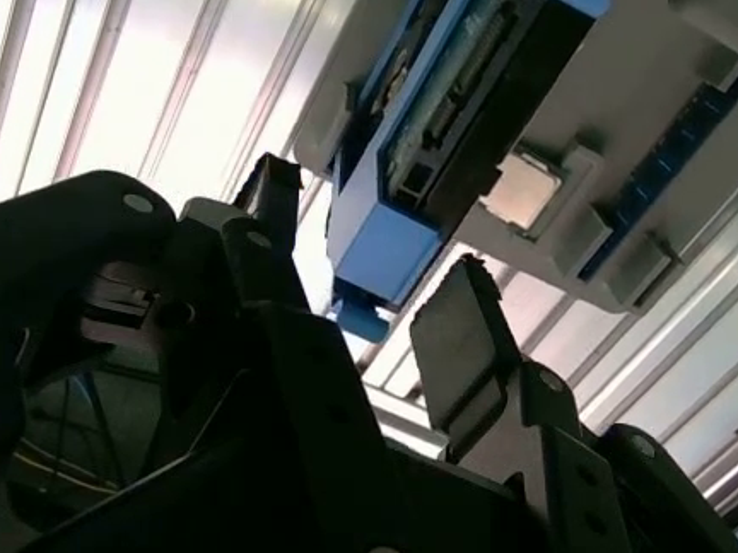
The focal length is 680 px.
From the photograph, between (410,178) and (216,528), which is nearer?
(216,528)

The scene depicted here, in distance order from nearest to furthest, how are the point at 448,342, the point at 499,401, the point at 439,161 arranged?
1. the point at 499,401
2. the point at 448,342
3. the point at 439,161

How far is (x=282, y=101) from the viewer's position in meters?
0.332

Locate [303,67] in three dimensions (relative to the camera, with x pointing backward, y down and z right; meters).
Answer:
(-0.324, -0.100, -0.032)

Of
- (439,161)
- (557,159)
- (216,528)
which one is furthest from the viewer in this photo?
(557,159)

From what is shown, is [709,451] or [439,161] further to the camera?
[709,451]

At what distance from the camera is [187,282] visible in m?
0.100

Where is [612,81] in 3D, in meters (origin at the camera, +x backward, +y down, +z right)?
(-0.323, -0.091, 0.113)

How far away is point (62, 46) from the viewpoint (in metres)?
0.316

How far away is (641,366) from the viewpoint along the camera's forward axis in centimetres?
41.9

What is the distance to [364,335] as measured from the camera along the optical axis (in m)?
0.202

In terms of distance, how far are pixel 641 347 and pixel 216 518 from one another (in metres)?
0.388

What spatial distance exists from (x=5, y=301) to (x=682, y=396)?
43.4cm

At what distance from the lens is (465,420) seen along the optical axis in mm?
125

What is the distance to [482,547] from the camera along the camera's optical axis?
0.272ft

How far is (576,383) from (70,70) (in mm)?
337

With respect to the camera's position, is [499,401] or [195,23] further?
[195,23]

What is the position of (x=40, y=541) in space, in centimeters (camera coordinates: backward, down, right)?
(-5.9, 2.4, -3.0)

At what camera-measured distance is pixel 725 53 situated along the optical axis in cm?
30.8

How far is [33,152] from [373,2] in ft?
0.624

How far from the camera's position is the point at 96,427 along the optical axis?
1.504 meters

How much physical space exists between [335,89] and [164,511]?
0.925 ft
